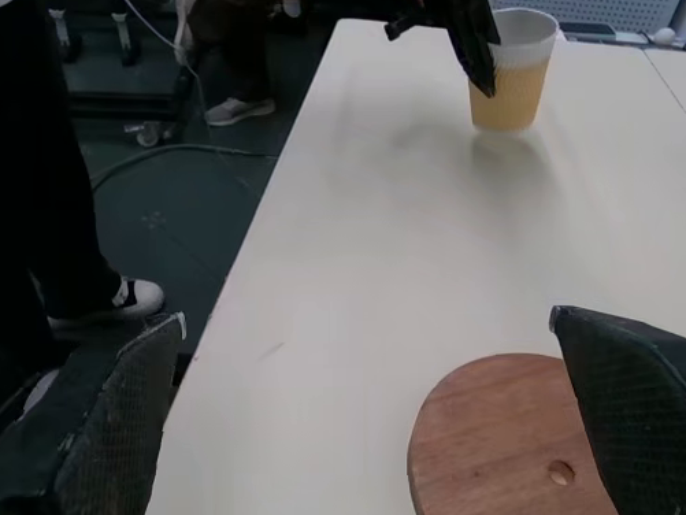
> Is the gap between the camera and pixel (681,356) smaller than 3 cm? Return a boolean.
false
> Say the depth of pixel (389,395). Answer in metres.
roughly 0.291 m
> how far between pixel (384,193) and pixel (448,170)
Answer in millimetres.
roughly 67 mm
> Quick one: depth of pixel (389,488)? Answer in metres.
roughly 0.253 m
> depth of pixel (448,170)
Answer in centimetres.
roughly 46.1 cm
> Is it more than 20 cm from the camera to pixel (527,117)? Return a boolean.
true
